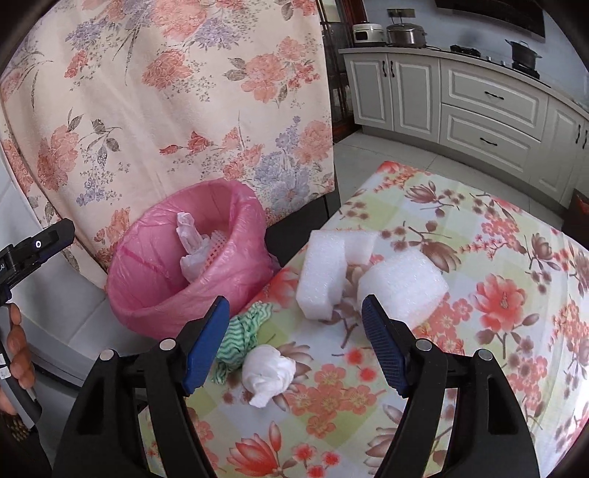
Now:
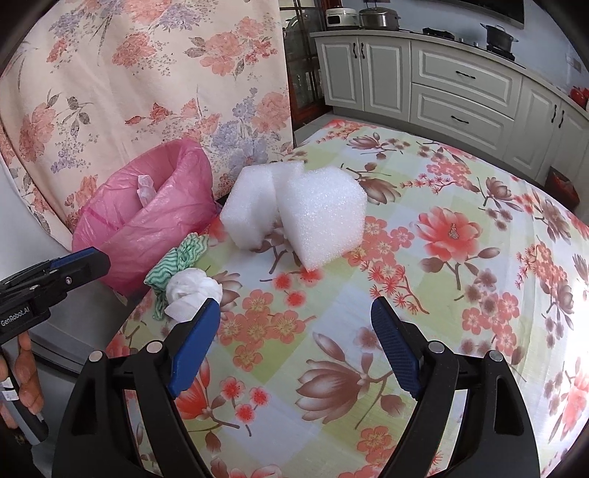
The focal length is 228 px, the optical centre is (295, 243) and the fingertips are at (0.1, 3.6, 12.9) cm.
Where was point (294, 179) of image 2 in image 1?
[381, 266]
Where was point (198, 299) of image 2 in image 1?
[278, 383]
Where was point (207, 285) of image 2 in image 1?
[283, 366]
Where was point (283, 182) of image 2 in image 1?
[357, 254]
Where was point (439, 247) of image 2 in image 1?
[492, 318]
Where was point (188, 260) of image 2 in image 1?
[253, 330]
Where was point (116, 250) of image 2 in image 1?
[171, 315]
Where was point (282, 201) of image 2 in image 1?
[364, 283]
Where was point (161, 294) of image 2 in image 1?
[223, 364]
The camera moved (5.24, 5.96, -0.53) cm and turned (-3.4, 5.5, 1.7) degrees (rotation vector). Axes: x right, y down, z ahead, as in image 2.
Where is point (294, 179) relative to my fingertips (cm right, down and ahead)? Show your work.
In image 1: (381, 266)
Lens distortion: small
Corrected for the turn = (381, 266) rotated by (3.4, -5.5, -1.7) degrees = (357, 250)
Parallax in y = 250 - 179 = 71 px
Pixels from centre = 250 - 243 = 7 px
Depth = (focal length * move down - pixels from centre * move ahead) / parallax = (228 * 5.96 - 7 * (-0.53)) / 71 = (1358.88 - (-3.71)) / 71 = 1362.59 / 71 = 19.2 cm
Right of the camera ~ -0.1 cm
Down from the camera ~ -5.6 cm
Offset = (right, down, depth) - fingertips = (-0.1, -5.6, 19.2) - (0.1, 3.6, 12.9) = (-0.2, -9.2, 6.3) cm
Between the fingers? no
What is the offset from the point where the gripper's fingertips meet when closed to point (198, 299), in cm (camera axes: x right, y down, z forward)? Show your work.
In image 1: (278, 383)
Lens distortion: too large to triangulate
Depth by eye ~ 17.1 cm
Right of the camera ~ -8.0 cm
Down from the camera ~ 4.7 cm
Offset = (right, down, depth) - fingertips = (-8.0, 4.7, 17.1) - (0.1, 3.6, 12.9) = (-8.1, 1.1, 4.2) cm
Between the fingers? no
